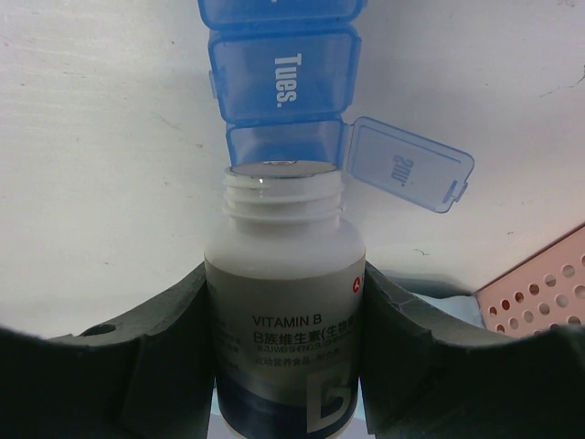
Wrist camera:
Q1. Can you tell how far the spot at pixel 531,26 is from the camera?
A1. Approx. 11.8 centimetres.

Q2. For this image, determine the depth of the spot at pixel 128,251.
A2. Approx. 19.5 centimetres.

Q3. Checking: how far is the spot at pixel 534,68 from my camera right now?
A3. Approx. 13.1 centimetres.

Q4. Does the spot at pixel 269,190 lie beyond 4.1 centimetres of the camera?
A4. Yep.

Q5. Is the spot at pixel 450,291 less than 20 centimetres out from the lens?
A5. Nope.

